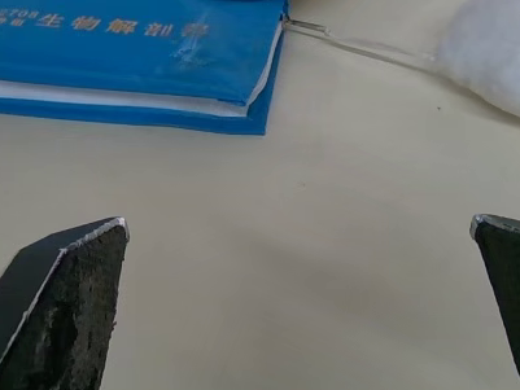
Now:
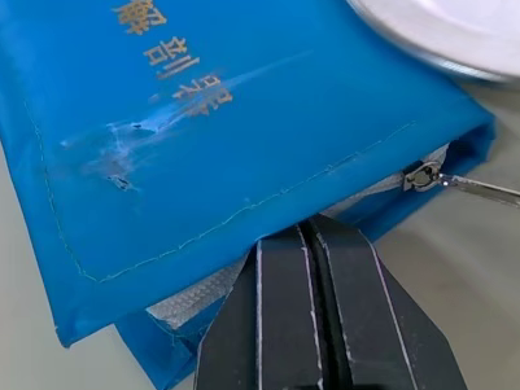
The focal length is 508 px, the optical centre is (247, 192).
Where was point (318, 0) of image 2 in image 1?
out of view
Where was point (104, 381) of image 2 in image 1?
[20, 156]
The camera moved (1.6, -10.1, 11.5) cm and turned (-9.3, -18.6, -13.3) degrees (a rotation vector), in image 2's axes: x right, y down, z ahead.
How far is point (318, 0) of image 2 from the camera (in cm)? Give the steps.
Match in image 1: out of view, so can't triangulate
Estimated depth ≈ 12.3 cm
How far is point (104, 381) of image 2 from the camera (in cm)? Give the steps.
Match in image 1: (20, 156)
Lens distortion: small
Corrected for the turn = (20, 156) rotated by (9.3, 18.6, 13.3) degrees = (216, 47)
Shift in y = 47 - 381 = -334 px
Pixels from centre = 47 - 192 = -145 px
Depth = (focal length * move down - pixels from centre * move ahead) / shift = (508 * (-10.1) - (-145) * 11.5) / (-334) = (-5130.8 - (-1667.5)) / (-334) = -3463.3 / (-334) = 10.4 cm
